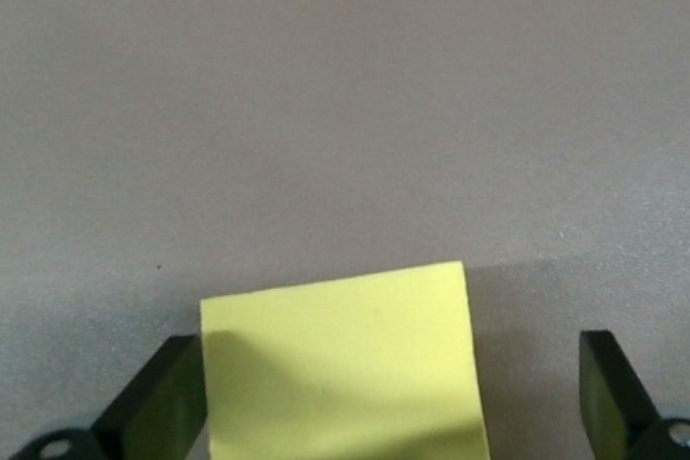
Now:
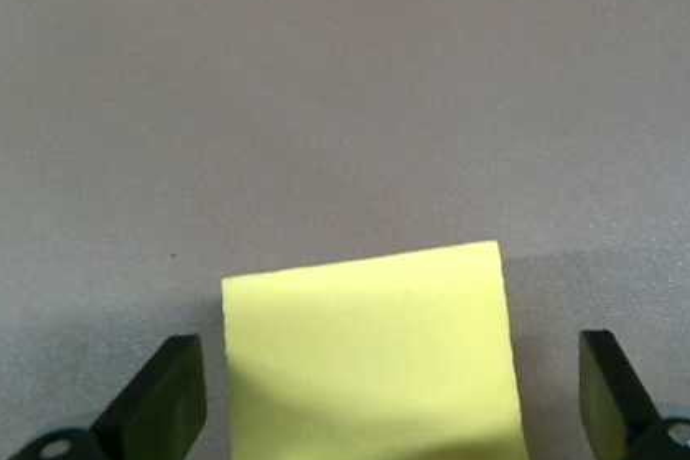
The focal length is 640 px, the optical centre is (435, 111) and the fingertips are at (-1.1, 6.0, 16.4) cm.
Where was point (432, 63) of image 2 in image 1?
[408, 76]
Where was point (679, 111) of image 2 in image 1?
[647, 121]
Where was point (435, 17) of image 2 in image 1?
[412, 29]
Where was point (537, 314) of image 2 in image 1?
[509, 320]
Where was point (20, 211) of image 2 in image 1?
[9, 225]
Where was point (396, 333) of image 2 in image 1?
[366, 346]
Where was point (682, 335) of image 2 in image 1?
[647, 339]
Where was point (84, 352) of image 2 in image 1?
[75, 361]
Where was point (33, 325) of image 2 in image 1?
[25, 336]
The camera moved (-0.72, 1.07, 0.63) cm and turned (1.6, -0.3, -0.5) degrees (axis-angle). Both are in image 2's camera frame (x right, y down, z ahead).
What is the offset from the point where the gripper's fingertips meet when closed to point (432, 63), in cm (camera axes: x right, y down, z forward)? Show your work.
In image 1: (408, 76)
Lens distortion: small
Without the rotation = (408, 76) rotated by (-1.6, 0.3, 0.5) degrees = (412, 94)
Disparity in y = 94 − 63 = 31 px
Pixels from centre = 94 − 111 = -17 px
Depth = (focal length × move down − pixels from centre × move ahead) ÷ disparity = (640 × 1.07 − (-17) × 0.63) ÷ 31 = (684.8 − (-10.71)) ÷ 31 = 695.51 ÷ 31 = 22.4 cm
Right of the camera = (x − centre x) × depth ÷ focal length = (432 − 435) × 22.4 ÷ 640 = -0.1 cm
Down from the camera = (y − centre y) × depth ÷ focal length = (63 − 111) × 22.4 ÷ 640 = -1.7 cm
From the fingertips = (right, down, depth) − fingertips = (-0.1, -1.7, 22.4) − (-1.1, 6.0, 16.4) = (1.0, -7.7, 6.0) cm
Between the fingers? no
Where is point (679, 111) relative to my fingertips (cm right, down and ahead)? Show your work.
In image 1: (647, 121)
Lens distortion: small
Without the rotation = (647, 121) rotated by (-1.6, 0.3, 0.5) degrees = (651, 141)
Disparity in y = 141 − 111 = 30 px
Pixels from centre = 141 − 111 = 30 px
Depth = (focal length × move down − pixels from centre × move ahead) ÷ disparity = (640 × 1.07 − 30 × 0.63) ÷ 30 = (684.8 − 18.9) ÷ 30 = 665.9 ÷ 30 = 22.2 cm
Right of the camera = (x − centre x) × depth ÷ focal length = (679 − 435) × 22.2 ÷ 640 = 8.5 cm
Down from the camera = (y − centre y) × depth ÷ focal length = (111 − 111) × 22.2 ÷ 640 = 0.0 cm
From the fingertips = (right, down, depth) − fingertips = (8.5, 0.0, 22.2) − (-1.1, 6.0, 16.4) = (9.6, -6.0, 5.8) cm
Between the fingers? no
